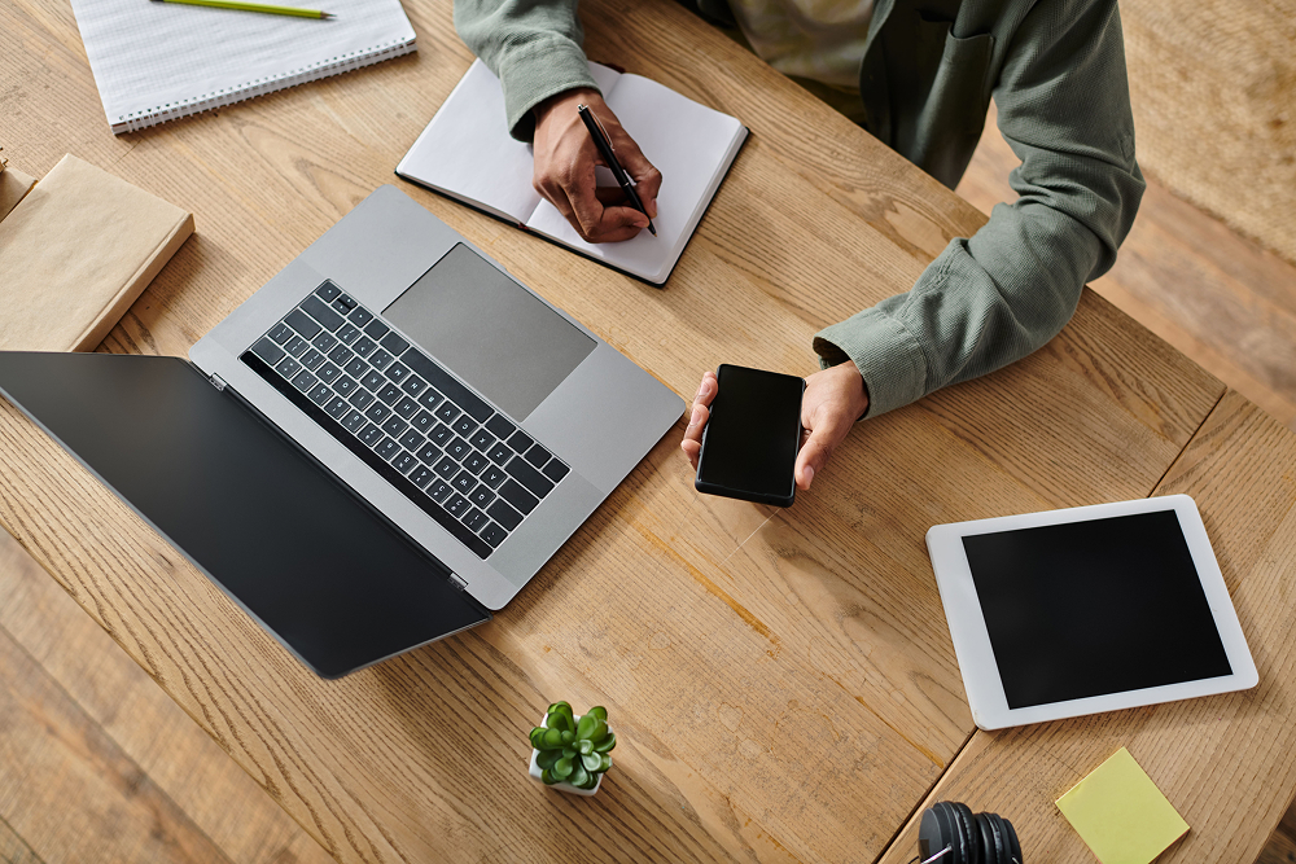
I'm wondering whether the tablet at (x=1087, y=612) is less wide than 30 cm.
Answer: Yes.
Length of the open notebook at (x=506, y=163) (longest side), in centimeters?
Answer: 31
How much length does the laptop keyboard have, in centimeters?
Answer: 27
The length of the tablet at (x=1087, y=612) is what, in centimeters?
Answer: 25
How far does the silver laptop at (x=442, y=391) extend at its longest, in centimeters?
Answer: 35
